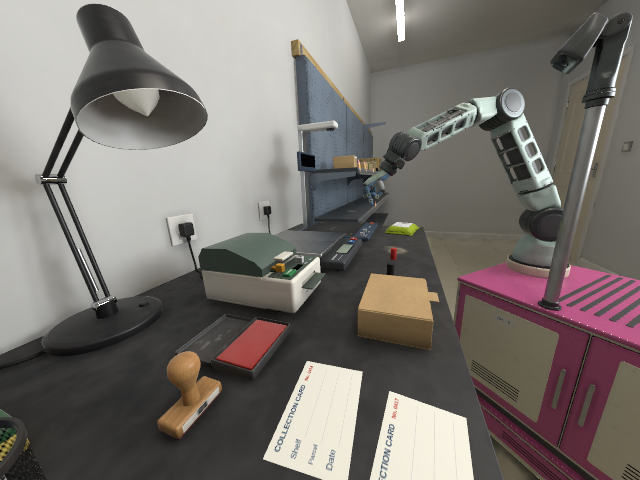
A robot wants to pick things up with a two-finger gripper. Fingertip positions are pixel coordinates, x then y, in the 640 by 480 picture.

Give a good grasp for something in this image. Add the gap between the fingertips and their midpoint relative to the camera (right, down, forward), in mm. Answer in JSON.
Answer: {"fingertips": [[158, 393], [211, 368]], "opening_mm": 51, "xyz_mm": [-146, 153, 250]}

